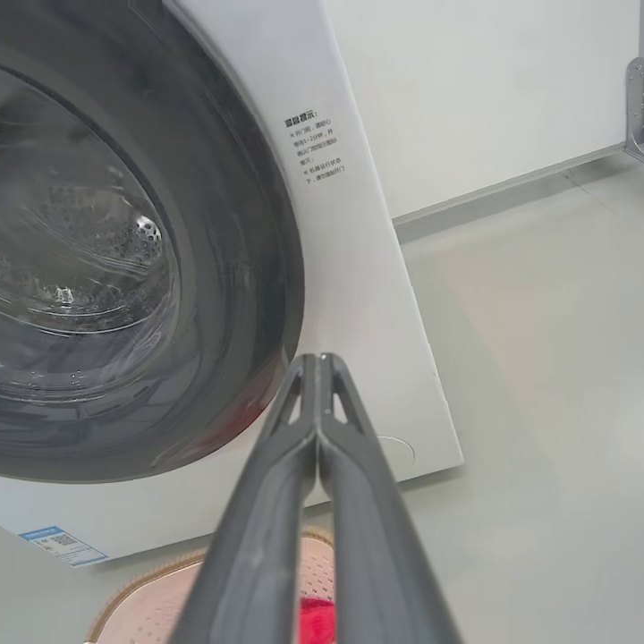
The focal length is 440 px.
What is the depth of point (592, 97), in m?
0.81
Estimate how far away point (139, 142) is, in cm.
28.9
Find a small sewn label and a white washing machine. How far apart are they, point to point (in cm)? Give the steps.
Small sewn label: at (316, 150), depth ≈ 30.9 cm
White washing machine: at (77, 224), depth ≈ 37.1 cm
Gap in the image plane ≈ 21.0 cm
Depth gap = 37.1 - 30.9 = 6.2 cm
Straight-line distance = √(gap in the image plane² + depth gap²) = √(21.0² + 6.2²) = 21.9 cm
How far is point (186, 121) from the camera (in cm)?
27.5
